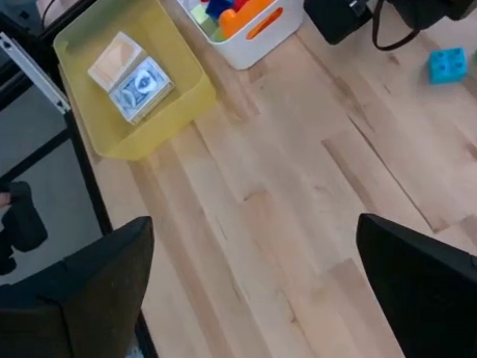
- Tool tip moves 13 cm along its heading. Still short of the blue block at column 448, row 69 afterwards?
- yes
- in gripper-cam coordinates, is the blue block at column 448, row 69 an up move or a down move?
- Up, as the camera sees it.
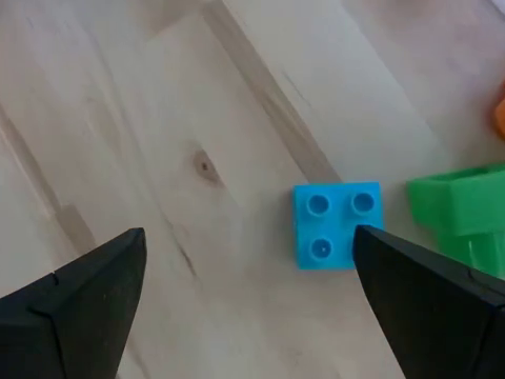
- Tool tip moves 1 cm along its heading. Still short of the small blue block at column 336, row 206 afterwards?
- yes
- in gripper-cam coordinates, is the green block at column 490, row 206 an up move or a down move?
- Up, as the camera sees it.
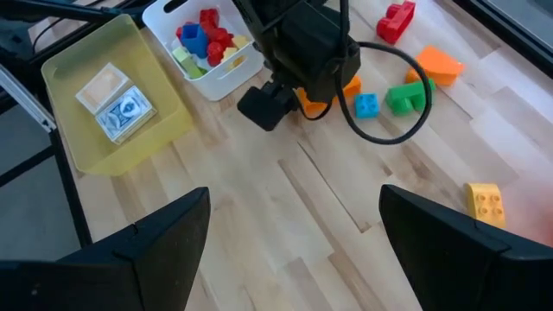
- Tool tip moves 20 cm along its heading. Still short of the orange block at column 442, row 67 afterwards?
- yes
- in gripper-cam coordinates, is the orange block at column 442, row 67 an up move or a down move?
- Up, as the camera sees it.
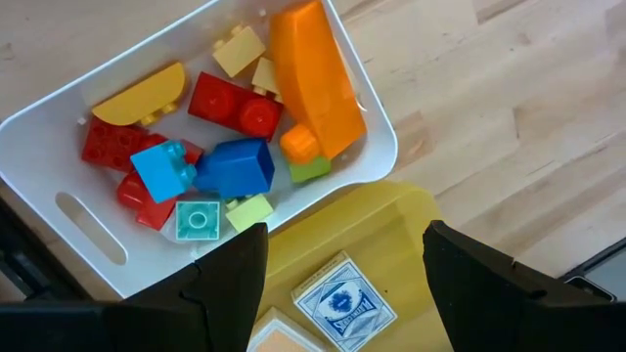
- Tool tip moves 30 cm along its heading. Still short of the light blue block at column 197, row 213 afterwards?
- no
